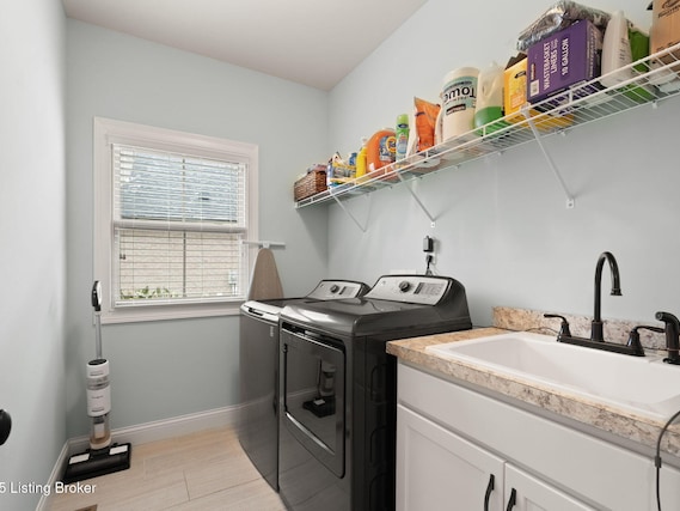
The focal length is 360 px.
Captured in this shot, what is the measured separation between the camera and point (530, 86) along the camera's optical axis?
3.74ft

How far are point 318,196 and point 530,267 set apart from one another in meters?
1.59

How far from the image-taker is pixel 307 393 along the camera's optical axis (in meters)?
1.59

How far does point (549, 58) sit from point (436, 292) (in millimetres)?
960

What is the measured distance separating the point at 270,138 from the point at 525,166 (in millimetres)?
2025

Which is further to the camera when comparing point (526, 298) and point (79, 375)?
point (79, 375)

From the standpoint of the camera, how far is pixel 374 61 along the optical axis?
8.39ft

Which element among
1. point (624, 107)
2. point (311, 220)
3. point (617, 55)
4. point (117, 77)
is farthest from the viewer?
point (311, 220)

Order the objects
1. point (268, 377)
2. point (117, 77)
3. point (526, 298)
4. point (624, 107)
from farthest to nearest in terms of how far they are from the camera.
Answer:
point (117, 77), point (268, 377), point (526, 298), point (624, 107)

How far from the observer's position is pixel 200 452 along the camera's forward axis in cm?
235

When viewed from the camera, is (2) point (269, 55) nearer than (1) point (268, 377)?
No

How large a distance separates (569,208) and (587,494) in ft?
3.28

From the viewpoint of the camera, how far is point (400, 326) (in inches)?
54.8

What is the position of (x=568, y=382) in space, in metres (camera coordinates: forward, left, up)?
(1.21, -0.77, -0.43)

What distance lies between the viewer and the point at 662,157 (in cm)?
113

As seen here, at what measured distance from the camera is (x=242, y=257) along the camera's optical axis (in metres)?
2.86

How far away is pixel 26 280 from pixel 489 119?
76.3 inches

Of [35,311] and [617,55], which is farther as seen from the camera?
[35,311]

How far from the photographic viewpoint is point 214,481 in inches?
80.5

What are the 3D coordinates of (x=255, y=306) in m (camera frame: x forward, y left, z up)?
(2.21, 0.52, -0.32)

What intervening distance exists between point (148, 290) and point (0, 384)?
139 cm

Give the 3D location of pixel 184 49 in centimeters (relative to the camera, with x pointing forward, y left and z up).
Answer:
(260, 111, 148)

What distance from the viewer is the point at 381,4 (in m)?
2.11
